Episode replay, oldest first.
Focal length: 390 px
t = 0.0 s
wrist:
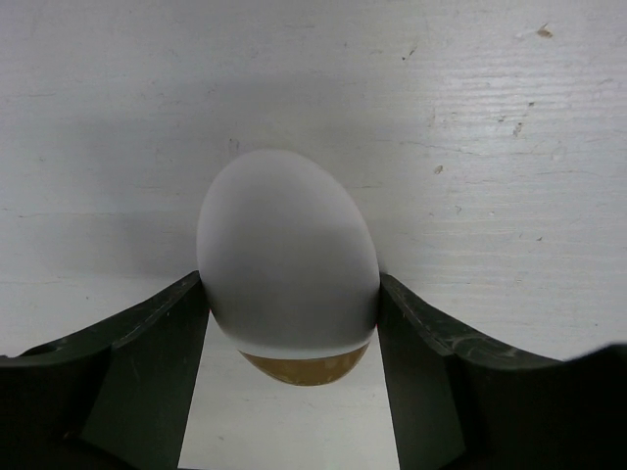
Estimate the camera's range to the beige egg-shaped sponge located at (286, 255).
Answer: 13 cm.
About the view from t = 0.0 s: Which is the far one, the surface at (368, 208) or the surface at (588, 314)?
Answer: The surface at (588, 314).
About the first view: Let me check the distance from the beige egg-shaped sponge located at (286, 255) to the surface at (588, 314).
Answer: 12 cm.
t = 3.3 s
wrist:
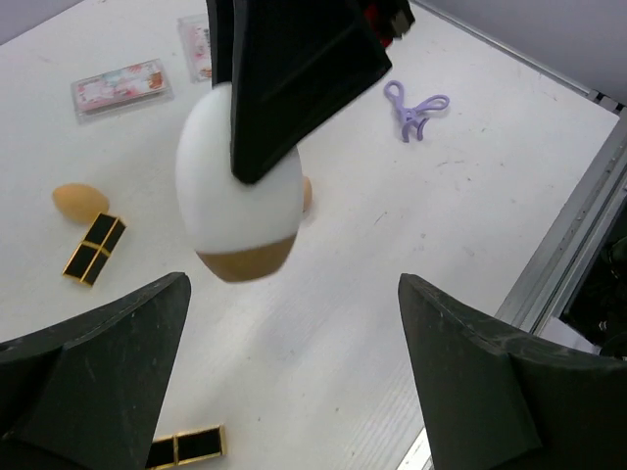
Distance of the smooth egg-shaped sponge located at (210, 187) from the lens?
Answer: 17 cm.
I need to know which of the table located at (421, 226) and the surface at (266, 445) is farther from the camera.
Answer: The table located at (421, 226).
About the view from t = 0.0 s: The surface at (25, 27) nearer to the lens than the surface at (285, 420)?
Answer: Yes.
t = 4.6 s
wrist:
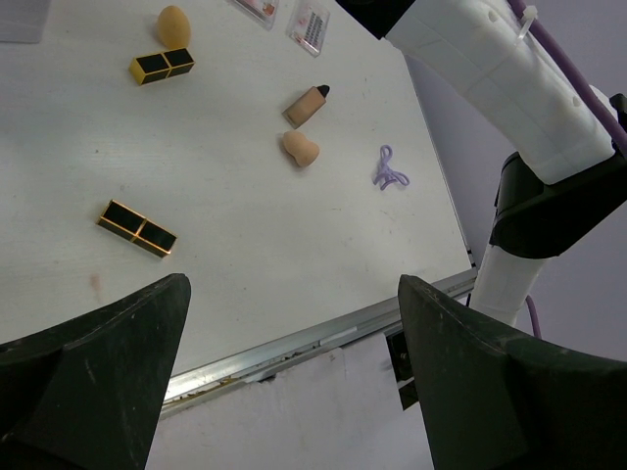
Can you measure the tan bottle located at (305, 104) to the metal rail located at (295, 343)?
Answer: 34 cm.
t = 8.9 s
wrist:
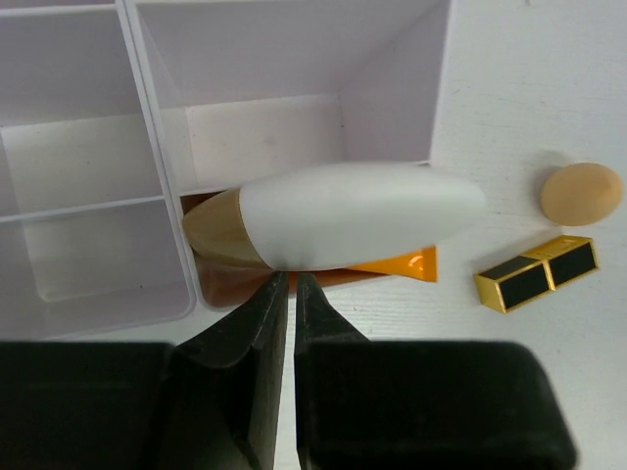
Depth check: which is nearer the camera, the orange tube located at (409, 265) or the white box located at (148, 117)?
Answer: The white box.
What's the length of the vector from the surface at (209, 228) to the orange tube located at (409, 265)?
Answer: 8 cm.
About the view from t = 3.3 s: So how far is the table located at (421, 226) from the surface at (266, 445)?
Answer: 27 cm.
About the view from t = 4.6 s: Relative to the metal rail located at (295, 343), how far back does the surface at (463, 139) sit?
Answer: 35 cm.
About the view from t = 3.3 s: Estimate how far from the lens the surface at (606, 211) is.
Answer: 45 cm.
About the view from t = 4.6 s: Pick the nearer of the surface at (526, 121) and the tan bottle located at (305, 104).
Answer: The surface at (526, 121).
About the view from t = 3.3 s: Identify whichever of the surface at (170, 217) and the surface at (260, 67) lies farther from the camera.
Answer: The surface at (170, 217).
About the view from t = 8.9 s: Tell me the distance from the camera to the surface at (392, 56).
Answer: 16 cm.
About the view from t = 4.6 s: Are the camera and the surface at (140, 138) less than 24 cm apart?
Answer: No.
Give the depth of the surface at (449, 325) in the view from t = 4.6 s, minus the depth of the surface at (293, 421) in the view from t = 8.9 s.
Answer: -14 cm.
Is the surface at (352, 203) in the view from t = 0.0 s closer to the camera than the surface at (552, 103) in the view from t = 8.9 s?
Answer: Yes.
